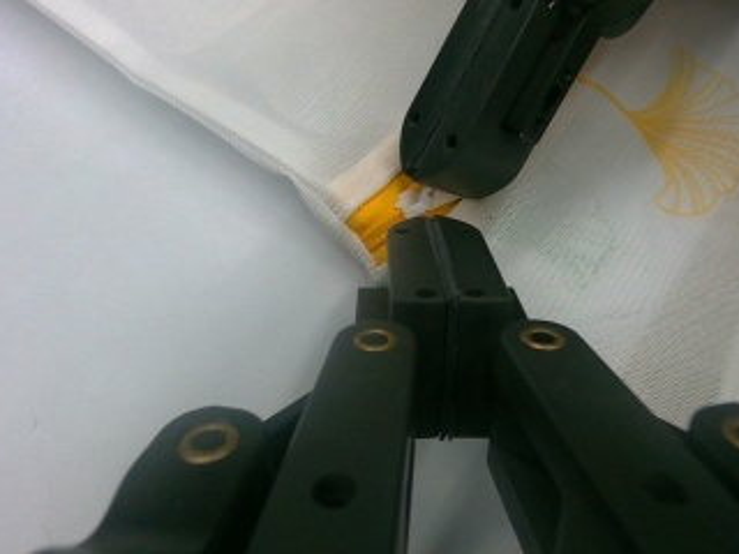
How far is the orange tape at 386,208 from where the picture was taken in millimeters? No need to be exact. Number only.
107
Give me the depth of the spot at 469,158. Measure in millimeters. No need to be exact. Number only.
103
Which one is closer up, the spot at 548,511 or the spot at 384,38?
spot at 548,511
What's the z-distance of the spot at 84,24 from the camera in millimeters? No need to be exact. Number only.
153
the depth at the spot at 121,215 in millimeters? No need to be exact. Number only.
128
